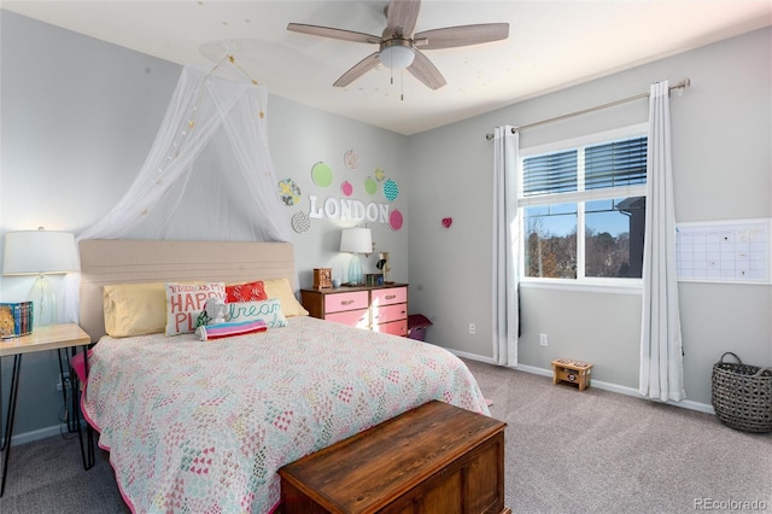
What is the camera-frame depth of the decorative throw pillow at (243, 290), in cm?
307.4
